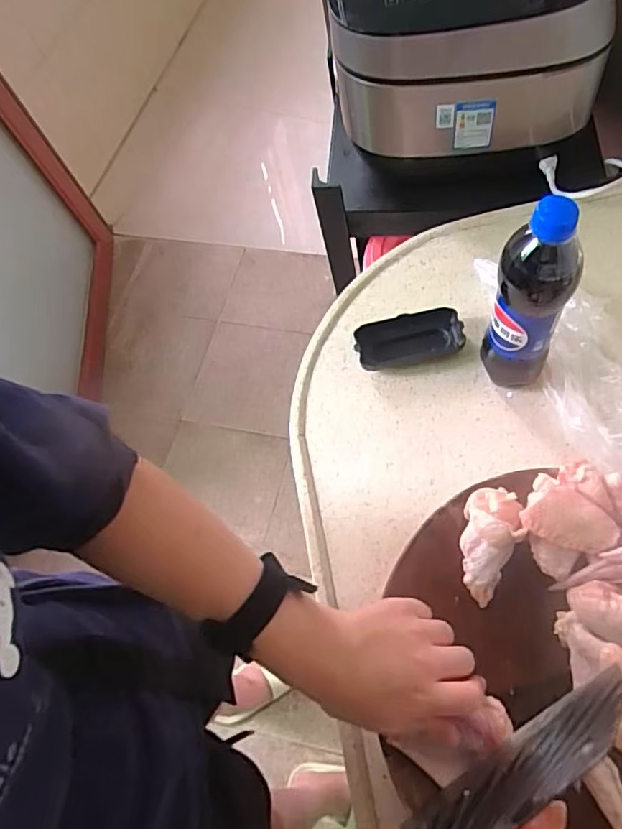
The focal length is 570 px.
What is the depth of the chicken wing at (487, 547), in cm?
46.0
